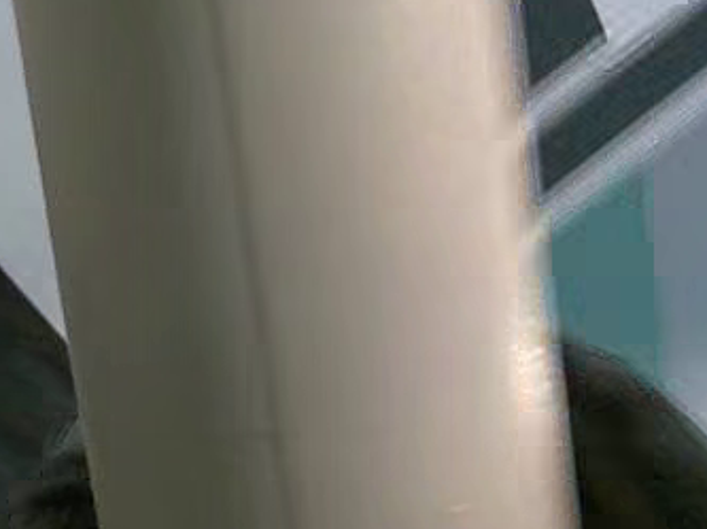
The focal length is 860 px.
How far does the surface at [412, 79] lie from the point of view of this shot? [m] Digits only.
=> 0.06
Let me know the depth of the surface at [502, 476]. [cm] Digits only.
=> 6
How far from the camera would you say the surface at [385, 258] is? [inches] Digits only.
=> 2
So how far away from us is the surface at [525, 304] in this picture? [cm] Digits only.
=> 6
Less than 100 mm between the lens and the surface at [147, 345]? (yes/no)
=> yes
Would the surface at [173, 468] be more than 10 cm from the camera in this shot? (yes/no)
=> no
